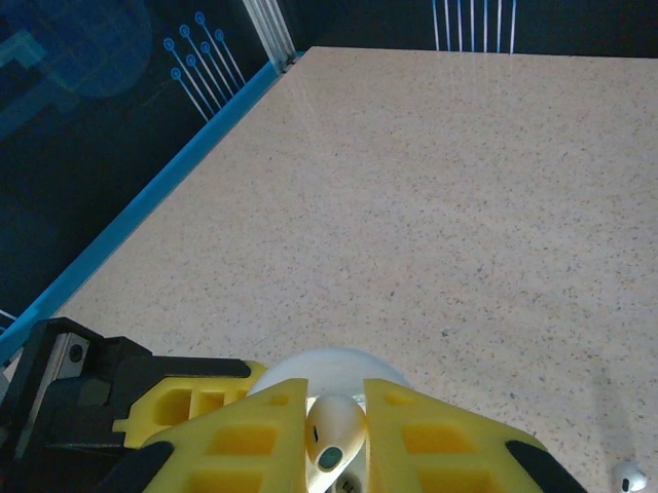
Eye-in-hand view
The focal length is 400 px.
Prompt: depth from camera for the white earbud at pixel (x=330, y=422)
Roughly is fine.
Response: 8 cm

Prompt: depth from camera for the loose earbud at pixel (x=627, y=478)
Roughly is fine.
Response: 25 cm

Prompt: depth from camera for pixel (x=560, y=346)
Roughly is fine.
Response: 32 cm

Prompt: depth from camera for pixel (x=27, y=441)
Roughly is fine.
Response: 11 cm

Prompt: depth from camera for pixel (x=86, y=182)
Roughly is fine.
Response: 59 cm

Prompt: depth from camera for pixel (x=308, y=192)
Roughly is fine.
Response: 52 cm

